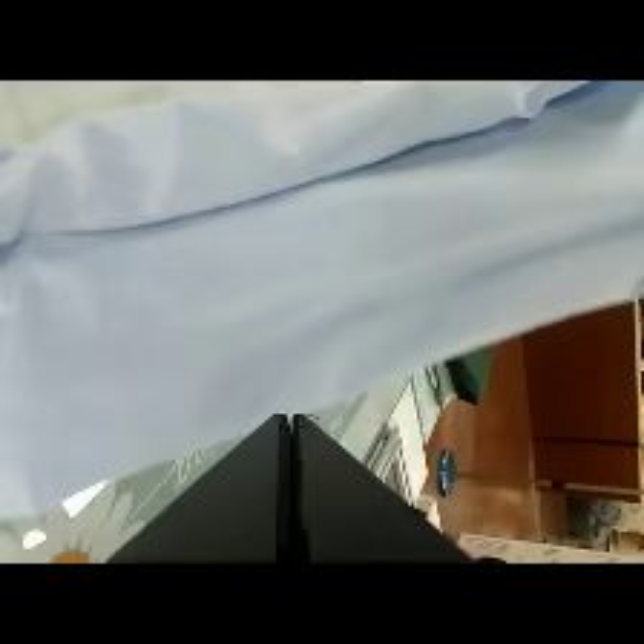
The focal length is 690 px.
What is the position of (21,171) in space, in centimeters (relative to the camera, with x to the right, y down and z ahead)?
(-12.4, -7.2, 30.7)

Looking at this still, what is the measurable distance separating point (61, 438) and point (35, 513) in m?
0.037

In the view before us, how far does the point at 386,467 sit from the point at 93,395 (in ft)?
1.440

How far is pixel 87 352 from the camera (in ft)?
1.150

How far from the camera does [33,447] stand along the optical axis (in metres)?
0.326

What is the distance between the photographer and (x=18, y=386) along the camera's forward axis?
31.7 cm

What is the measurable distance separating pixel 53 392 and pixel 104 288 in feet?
0.189

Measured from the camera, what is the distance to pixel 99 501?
366 mm

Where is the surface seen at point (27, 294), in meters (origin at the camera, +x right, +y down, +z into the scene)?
(-0.124, -0.017, 0.314)

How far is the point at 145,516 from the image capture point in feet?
1.307

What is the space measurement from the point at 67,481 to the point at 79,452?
0.015 meters

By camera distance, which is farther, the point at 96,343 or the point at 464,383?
the point at 464,383

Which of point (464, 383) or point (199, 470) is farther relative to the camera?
point (464, 383)

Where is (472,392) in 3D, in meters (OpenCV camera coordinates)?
(0.250, 0.086, 0.999)

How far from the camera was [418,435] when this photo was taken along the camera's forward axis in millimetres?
828

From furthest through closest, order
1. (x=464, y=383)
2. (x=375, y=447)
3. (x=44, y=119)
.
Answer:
(x=464, y=383), (x=375, y=447), (x=44, y=119)

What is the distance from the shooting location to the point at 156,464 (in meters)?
0.407

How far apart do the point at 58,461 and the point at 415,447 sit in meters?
0.548

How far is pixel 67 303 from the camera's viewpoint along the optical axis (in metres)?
0.334

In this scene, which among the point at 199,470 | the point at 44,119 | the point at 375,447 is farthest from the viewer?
the point at 375,447

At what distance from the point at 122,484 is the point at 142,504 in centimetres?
2.3

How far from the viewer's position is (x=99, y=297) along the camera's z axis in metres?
0.349

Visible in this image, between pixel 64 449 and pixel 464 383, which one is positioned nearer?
pixel 64 449
